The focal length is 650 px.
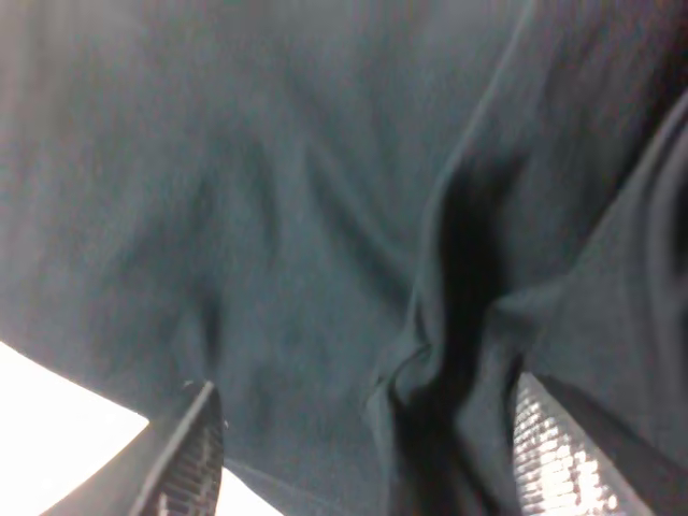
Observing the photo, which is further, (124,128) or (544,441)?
(124,128)

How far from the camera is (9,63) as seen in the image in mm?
273

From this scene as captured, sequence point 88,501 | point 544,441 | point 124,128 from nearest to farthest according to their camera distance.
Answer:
1. point 88,501
2. point 544,441
3. point 124,128

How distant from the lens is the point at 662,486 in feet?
0.268

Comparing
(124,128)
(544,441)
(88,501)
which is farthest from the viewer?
(124,128)

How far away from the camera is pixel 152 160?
253mm

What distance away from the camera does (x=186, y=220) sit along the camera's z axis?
0.817 feet

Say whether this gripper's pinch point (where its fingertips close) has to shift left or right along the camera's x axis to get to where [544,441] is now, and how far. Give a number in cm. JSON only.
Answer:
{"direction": "right", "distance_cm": 2.9}

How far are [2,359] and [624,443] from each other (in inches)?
10.41

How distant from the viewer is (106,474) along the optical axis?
0.087m

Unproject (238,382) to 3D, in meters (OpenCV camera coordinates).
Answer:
(-0.040, 0.045, 0.241)

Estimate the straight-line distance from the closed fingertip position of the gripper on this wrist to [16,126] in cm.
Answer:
22.3

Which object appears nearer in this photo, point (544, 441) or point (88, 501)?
point (88, 501)

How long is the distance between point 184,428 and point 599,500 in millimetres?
60

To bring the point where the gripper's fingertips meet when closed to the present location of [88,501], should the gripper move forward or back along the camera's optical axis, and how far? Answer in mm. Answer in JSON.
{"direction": "back", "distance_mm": 39}

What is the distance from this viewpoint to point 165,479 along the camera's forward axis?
92mm

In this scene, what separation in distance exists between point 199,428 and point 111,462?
0.020 m

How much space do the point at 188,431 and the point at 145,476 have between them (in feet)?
0.051

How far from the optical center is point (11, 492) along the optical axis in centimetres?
28.4

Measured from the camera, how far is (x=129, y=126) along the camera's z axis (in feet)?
0.842

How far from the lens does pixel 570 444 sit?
0.096m

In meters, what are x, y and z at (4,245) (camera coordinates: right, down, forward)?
(-0.143, -0.006, 0.278)

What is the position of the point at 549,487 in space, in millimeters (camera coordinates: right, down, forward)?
(32, 36, 105)

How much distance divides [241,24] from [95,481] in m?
0.190

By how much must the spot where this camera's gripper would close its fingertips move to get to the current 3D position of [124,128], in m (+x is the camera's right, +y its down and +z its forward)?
(-0.089, -0.081, 0.137)
